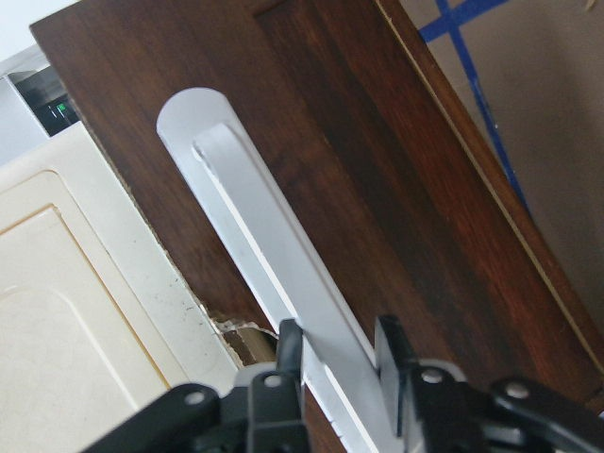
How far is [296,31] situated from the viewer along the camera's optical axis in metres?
0.269

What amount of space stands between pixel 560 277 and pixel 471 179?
8.7 centimetres

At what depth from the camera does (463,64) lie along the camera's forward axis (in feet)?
0.855

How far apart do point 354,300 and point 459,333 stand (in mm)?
129

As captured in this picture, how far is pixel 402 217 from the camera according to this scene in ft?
0.902

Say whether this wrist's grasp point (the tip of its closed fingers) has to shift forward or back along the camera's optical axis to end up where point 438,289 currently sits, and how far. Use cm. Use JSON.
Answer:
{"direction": "forward", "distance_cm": 11.7}

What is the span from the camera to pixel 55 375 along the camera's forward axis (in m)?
0.251

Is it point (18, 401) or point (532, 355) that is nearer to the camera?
point (18, 401)

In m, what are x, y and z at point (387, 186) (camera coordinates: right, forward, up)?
(0.048, 0.275, 0.024)

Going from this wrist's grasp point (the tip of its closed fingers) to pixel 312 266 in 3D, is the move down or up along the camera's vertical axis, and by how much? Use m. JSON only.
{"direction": "up", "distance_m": 0.025}

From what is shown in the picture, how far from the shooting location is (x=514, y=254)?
28.3cm

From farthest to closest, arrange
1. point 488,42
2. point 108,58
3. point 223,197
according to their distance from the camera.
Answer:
point 488,42 → point 108,58 → point 223,197

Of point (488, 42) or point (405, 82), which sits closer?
point (488, 42)

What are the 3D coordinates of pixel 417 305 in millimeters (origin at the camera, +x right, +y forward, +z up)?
(46, 186, -34)

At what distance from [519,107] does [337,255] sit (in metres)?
0.143

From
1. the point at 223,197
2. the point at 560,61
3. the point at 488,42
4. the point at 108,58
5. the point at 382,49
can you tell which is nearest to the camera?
the point at 223,197

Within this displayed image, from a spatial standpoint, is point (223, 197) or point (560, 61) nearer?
point (223, 197)

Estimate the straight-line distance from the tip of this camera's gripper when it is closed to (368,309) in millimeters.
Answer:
25

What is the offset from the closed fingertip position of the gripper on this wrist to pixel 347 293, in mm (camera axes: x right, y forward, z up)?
(4, 19, 11)

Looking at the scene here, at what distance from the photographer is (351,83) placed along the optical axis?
0.274 meters

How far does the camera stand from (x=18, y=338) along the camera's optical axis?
249mm

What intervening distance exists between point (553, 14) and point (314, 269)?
15.7cm

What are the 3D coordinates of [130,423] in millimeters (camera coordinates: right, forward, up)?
(-38, 94, -42)

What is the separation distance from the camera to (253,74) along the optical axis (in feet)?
0.572

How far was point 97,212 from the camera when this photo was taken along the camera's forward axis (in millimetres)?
258

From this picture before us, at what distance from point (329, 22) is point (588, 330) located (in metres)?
0.258
